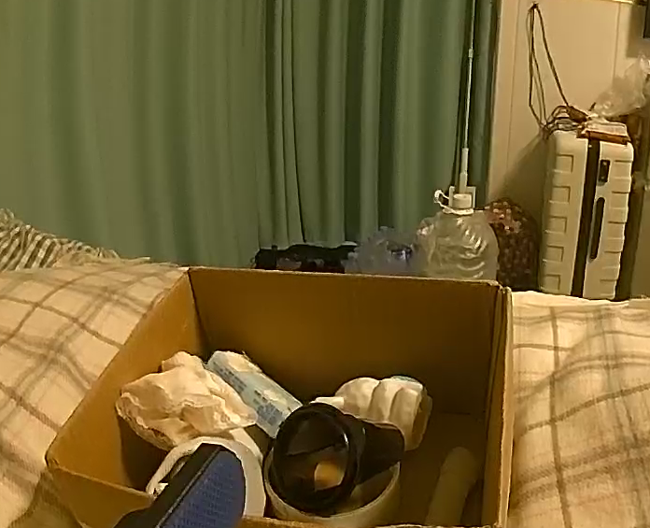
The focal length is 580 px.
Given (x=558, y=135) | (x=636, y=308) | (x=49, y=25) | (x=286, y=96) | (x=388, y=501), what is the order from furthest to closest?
(x=286, y=96), (x=558, y=135), (x=49, y=25), (x=636, y=308), (x=388, y=501)

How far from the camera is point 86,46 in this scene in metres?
1.232

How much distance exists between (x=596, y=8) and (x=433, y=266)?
4.004ft

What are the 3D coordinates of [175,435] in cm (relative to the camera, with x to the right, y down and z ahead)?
(-8.7, 9.1, 30.3)

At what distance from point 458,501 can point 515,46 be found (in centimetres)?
209.7

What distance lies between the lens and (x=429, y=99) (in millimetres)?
2252

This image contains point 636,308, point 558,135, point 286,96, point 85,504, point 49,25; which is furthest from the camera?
point 286,96

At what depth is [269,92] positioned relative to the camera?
2359mm

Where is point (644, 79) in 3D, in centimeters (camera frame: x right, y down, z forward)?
(118.1, -73.1, 187.2)

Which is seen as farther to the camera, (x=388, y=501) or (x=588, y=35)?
(x=588, y=35)

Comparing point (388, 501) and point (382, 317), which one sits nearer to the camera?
point (388, 501)

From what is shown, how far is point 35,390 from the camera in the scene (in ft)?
1.218

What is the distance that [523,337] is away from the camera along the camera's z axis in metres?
0.460

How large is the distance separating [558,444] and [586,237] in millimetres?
1649

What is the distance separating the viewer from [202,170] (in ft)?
6.262

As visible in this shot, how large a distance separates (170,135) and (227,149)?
1.326ft

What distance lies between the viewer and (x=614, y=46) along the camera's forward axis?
6.248 feet

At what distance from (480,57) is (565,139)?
59.9 centimetres

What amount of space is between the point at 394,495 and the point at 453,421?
3.38 inches

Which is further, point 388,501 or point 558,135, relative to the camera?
point 558,135

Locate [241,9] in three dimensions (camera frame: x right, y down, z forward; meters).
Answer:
(-0.363, -0.945, 2.028)

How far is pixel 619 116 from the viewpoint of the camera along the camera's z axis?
73.67 inches

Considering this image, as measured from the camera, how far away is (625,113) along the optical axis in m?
1.880
